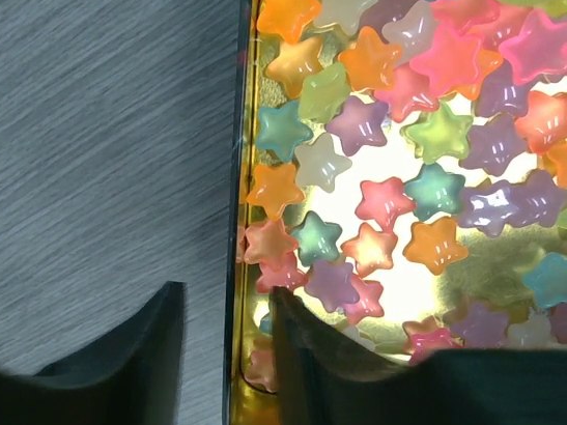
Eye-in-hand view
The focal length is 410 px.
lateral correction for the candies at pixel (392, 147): right
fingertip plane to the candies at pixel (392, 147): 3 centimetres
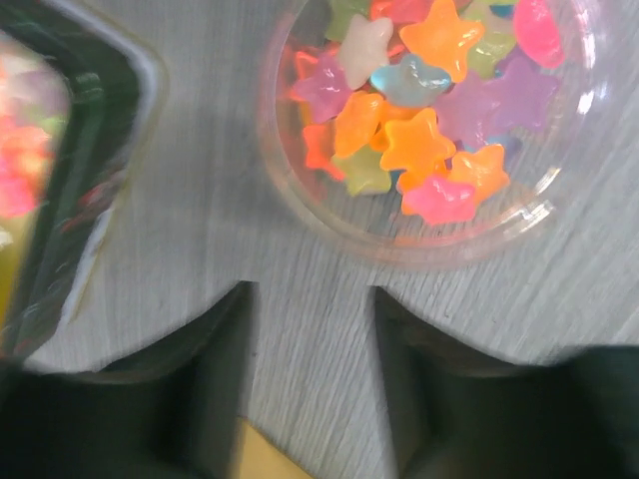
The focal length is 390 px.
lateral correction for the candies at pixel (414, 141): right
